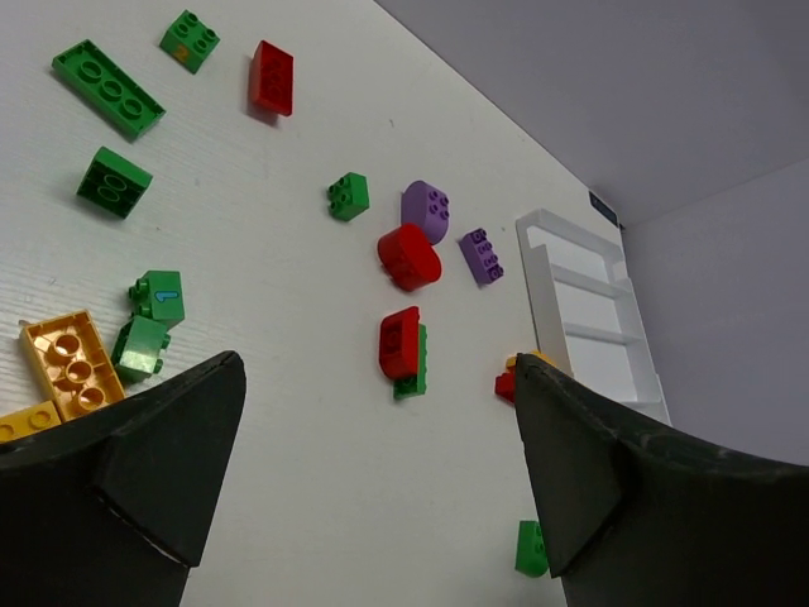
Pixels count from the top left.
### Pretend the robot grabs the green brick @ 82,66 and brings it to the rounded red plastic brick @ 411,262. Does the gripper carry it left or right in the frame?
right

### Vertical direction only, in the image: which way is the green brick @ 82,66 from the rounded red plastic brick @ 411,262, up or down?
up

